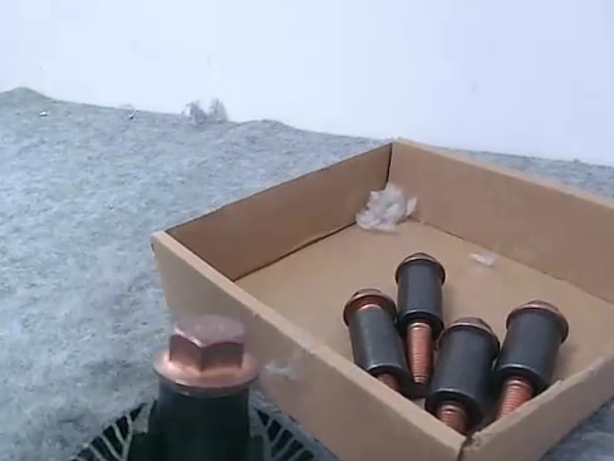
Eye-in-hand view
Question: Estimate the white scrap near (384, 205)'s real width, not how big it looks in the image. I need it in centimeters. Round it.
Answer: 2 centimeters.

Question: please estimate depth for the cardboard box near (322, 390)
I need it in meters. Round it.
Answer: 0.17 meters.

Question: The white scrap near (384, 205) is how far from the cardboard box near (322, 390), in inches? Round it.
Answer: 6 inches.

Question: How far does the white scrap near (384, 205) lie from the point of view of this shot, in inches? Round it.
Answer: 12 inches.

